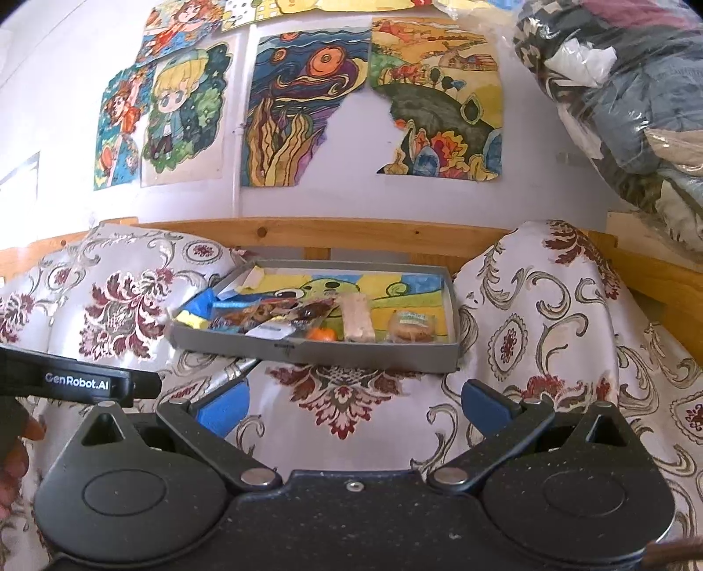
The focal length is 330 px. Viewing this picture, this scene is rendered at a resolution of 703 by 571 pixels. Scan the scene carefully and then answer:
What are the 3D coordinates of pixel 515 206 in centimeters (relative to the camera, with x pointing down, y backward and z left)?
(-18.8, -56.9, -31.1)

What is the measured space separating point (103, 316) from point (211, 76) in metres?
0.596

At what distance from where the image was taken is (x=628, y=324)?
26.2cm

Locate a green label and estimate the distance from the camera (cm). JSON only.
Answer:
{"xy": [414, 318], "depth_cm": 35.0}

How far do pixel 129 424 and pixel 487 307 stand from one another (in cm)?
38.6

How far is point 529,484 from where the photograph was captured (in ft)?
0.160

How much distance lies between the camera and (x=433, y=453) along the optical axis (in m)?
0.261

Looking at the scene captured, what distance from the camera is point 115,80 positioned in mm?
618

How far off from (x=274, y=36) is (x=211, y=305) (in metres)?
0.610

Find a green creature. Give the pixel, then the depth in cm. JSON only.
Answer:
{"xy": [325, 285], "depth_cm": 55.4}

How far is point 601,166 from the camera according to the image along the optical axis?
35.6cm

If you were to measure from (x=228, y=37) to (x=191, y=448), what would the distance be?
87.5 centimetres

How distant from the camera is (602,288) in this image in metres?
0.253

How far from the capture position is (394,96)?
54.8cm

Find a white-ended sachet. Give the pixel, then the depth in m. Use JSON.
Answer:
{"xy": [270, 330], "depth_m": 0.353}

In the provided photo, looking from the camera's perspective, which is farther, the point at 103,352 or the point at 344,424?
the point at 103,352

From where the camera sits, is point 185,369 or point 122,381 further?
point 185,369

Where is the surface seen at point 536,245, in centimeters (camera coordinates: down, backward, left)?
(-7.4, -37.6, -23.4)

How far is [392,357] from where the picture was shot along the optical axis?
0.331m

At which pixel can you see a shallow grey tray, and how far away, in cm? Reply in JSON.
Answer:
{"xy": [317, 351], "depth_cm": 34.3}

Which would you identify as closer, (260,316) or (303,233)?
(260,316)
